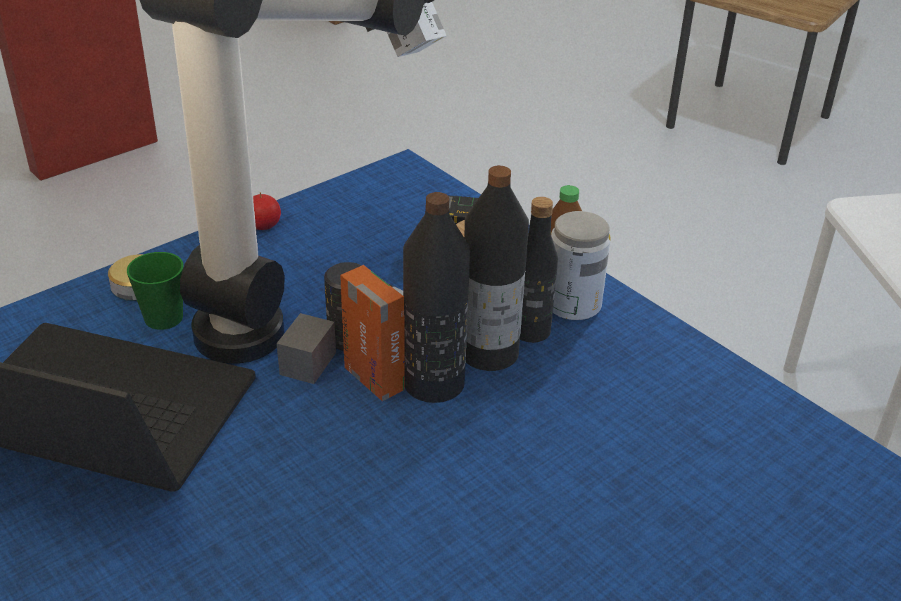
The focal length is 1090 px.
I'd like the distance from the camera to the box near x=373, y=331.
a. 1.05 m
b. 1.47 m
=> b
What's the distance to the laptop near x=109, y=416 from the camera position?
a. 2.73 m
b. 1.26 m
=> b
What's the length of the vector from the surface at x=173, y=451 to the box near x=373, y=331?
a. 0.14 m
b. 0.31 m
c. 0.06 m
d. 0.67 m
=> b
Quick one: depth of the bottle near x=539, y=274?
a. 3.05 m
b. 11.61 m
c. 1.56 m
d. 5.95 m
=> c
